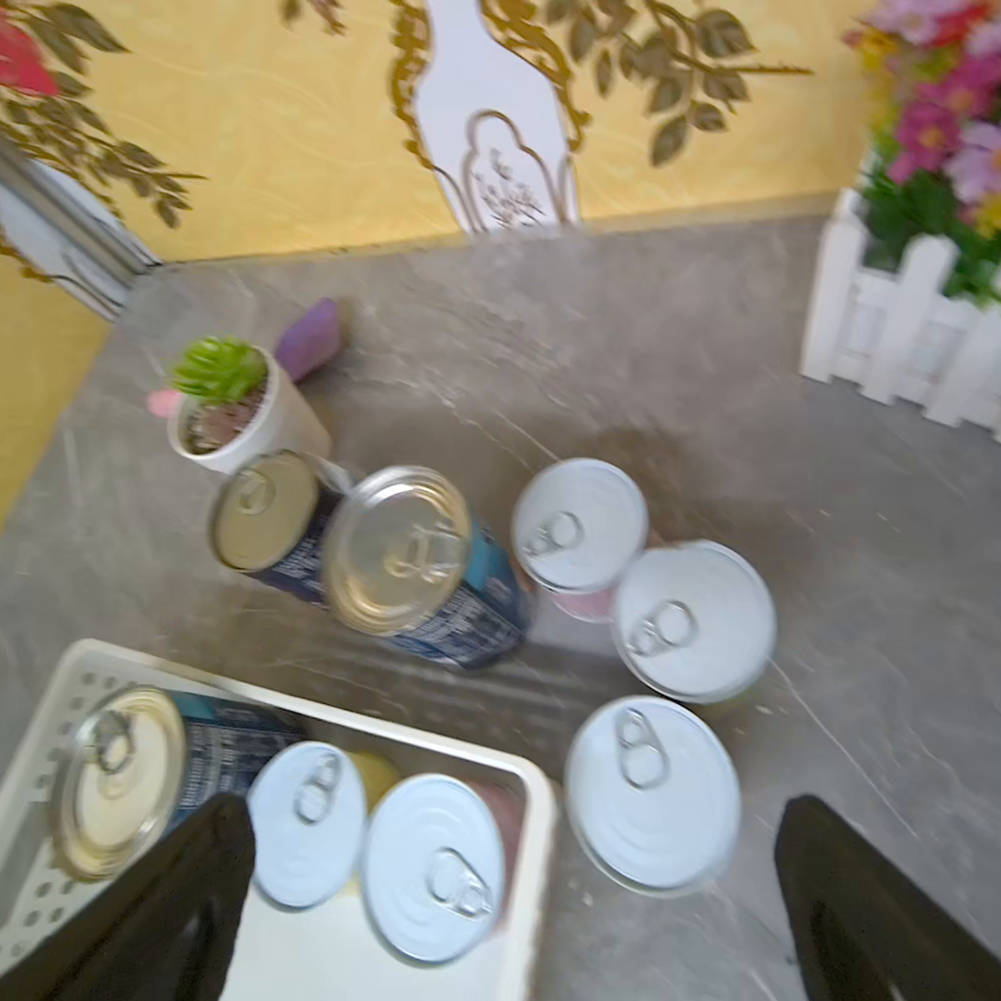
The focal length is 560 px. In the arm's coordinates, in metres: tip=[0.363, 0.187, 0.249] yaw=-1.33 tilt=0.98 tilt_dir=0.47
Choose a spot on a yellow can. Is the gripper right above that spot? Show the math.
Yellow can: pixel (652, 792)
Spot straight below the gripper: (635, 820)
Offset right in the image ≈ 0.009 m
Offset up in the image ≈ 0.010 m
Image right, in the arm's axes = (cos(yaw), sin(yaw)) = (cos(-1.33), sin(-1.33)) = (0.238, -0.971)
Image up, in the arm's axes = (-sin(yaw), cos(yaw)) = (0.971, 0.238)
Move = offset right × image right + offset up × image up = 0.009 × (0.238, -0.971) + 0.010 × (0.971, 0.238) = (0.012, -0.006) m
Goal = tip + move = (0.363, 0.187) + (0.012, -0.006) = (0.375, 0.181) m
Distance to move = √(0.012² + (-0.006)²) = 0.013 m
Lined up (within 0.02 m)? 0.013 < 0.02, so yes
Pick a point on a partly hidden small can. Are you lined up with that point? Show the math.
Partly hidden small can: pixel (695, 619)
Spot straight below the gripper: (635, 820)
Offset right in the image ≈ 0.038 m
Offset up in the image ≈ 0.082 m
Image right, in the arm's axes = (cos(yaw), sin(yaw)) = (cos(-1.33), sin(-1.33)) = (0.238, -0.971)
Image up, in the arm's axes = (-sin(yaw), cos(yaw)) = (0.971, 0.238)
Move = offset right × image right + offset up × image up = 0.038 × (0.238, -0.971) + 0.082 × (0.971, 0.238) = (0.089, -0.017) m
Goal = tip + move = (0.363, 0.187) + (0.089, -0.017) = (0.452, 0.170) m
Distance to move = √(0.089² + (-0.017)²) = 0.091 m
Lined up (within 0.02 m)? 0.091 ≥ 0.02, so no
